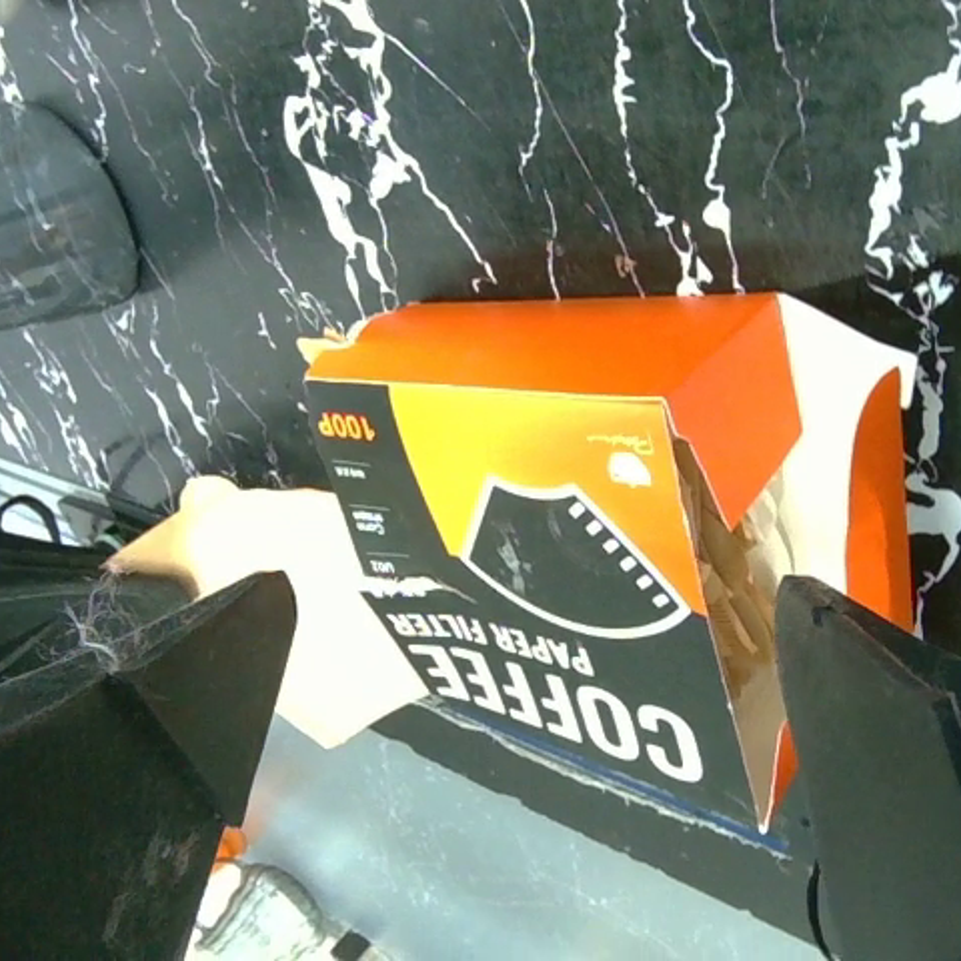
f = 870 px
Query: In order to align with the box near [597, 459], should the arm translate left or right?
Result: Right, that's it.
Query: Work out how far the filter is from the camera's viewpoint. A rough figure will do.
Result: It's roughly 9 inches from the lens.
